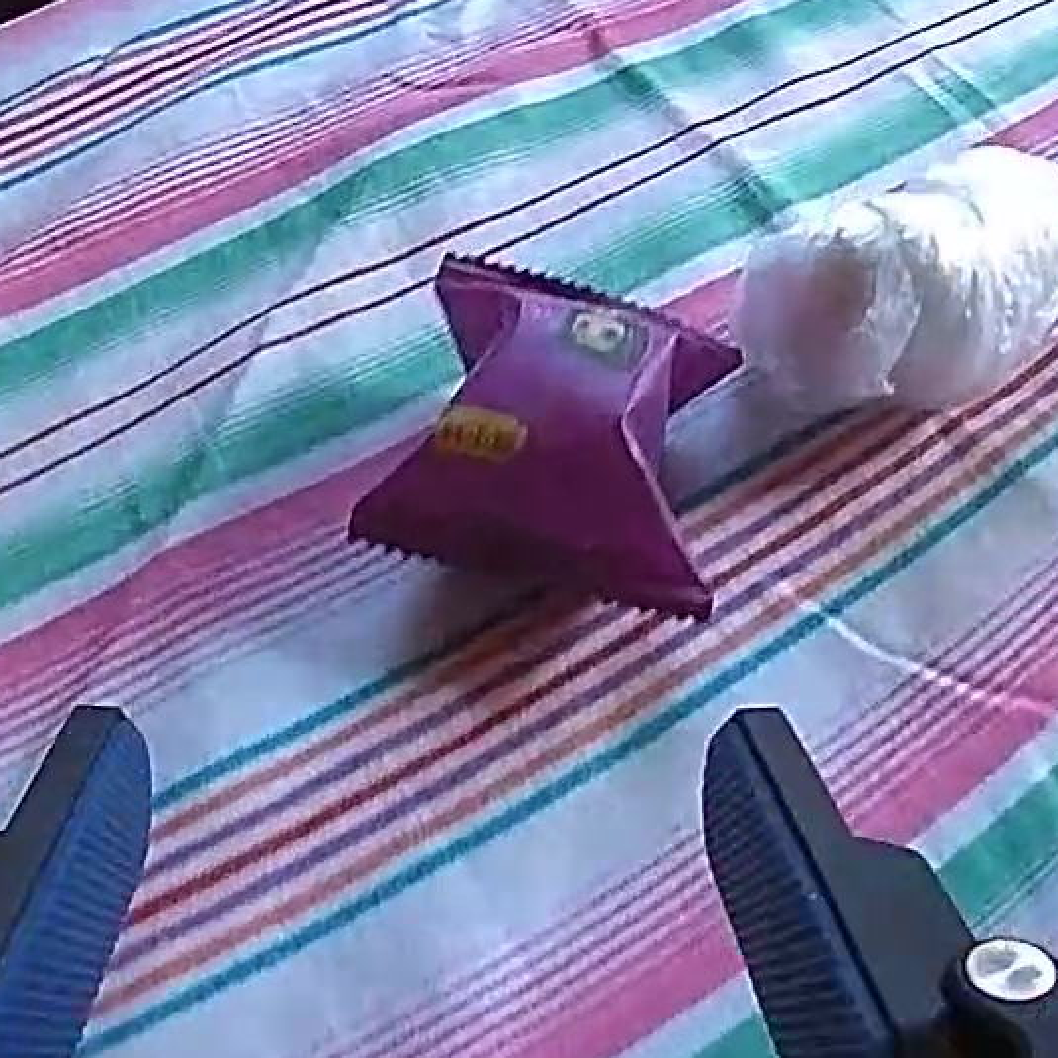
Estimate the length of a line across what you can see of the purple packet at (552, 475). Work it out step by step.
Actual span ≈ 5.0 cm
Edge pixels: (527, 577), (598, 293)
Span in the image = √((598 - 527)² + (577 - 293)²) = 293 px
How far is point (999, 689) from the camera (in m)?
0.189
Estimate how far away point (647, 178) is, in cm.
26.5
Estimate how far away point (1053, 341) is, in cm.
23.2
